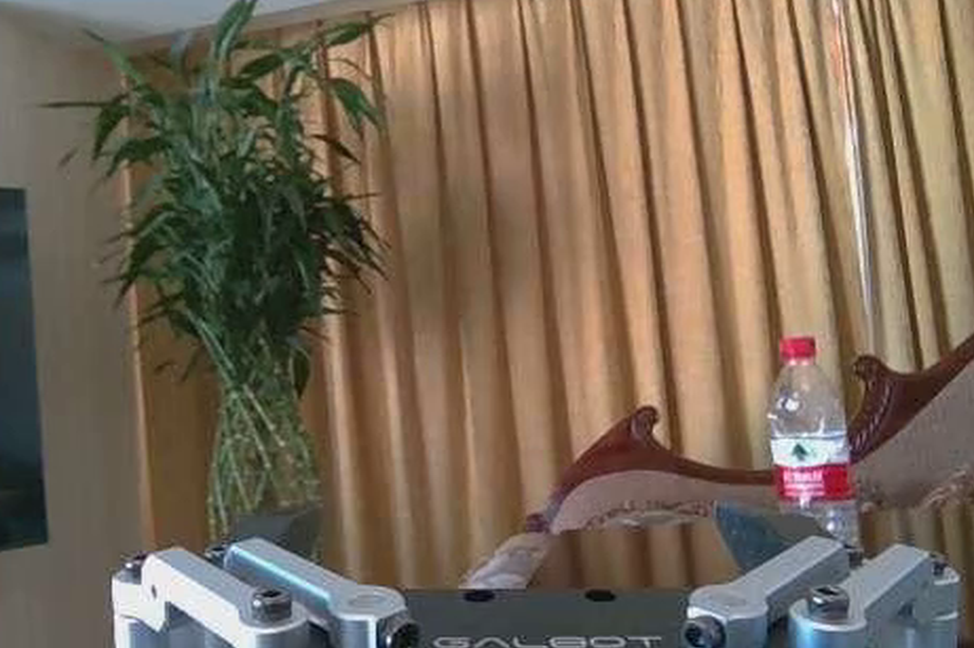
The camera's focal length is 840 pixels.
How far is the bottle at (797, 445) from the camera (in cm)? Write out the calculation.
True span ≈ 6.2 cm
Opposite edges: (772, 449), (845, 440)
Span in pixels = √((845 - 772)² + (449 - 440)²) = 74 px
Depth = focal length · true span / span in pixels = 840 · 6.2 / 74 = 70.4 cm
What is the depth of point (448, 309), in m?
2.811
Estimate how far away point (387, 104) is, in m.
2.881
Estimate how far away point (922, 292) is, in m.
2.531
